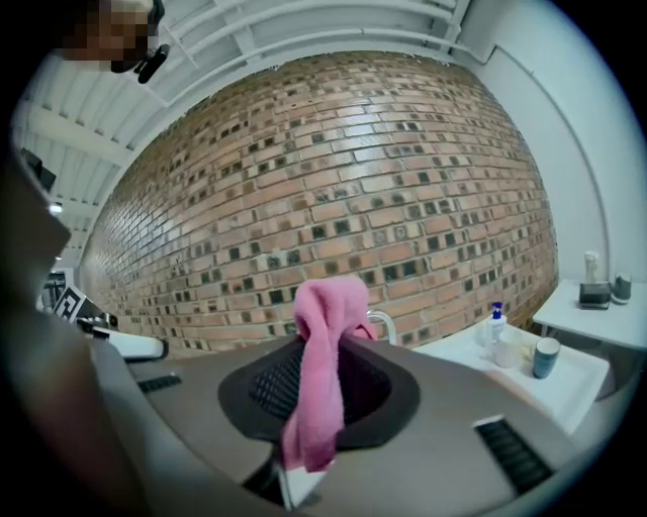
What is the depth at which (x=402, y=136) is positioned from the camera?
46.6cm

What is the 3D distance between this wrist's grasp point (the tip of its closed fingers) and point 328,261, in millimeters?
382

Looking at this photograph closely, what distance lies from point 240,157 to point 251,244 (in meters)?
0.388

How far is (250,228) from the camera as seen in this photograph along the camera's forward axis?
20.18 inches

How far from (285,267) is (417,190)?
0.526 m

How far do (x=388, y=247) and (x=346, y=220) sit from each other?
16.3 cm

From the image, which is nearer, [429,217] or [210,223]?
[429,217]

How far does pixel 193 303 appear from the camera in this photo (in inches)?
21.26

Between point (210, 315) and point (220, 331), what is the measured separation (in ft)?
0.261

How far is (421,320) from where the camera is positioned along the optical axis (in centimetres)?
45.5

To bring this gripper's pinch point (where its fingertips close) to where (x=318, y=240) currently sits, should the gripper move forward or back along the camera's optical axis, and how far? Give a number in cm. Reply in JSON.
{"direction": "forward", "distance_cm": 38.3}

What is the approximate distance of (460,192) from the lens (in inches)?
17.43

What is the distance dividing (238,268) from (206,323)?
31.2 centimetres

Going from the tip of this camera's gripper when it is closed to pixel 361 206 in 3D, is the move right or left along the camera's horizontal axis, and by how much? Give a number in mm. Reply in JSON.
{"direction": "right", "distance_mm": 129}

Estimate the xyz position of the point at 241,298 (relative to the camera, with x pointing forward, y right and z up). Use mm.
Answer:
(514, -305, -155)

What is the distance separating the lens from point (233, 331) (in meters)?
0.518

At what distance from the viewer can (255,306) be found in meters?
0.509

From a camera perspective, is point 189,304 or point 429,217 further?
point 189,304

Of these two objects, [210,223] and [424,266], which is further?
[210,223]

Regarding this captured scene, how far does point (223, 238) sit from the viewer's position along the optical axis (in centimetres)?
52.4

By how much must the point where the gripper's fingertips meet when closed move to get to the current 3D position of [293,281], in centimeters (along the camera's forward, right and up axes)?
(38.9, -9.3, -2.9)

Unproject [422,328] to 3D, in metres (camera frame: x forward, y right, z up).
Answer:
(0.453, 0.345, -0.254)

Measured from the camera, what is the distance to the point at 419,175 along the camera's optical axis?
46.0 centimetres

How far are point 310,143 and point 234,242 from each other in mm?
470

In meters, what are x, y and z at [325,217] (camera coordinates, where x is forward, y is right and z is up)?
(0.488, 0.004, 0.127)
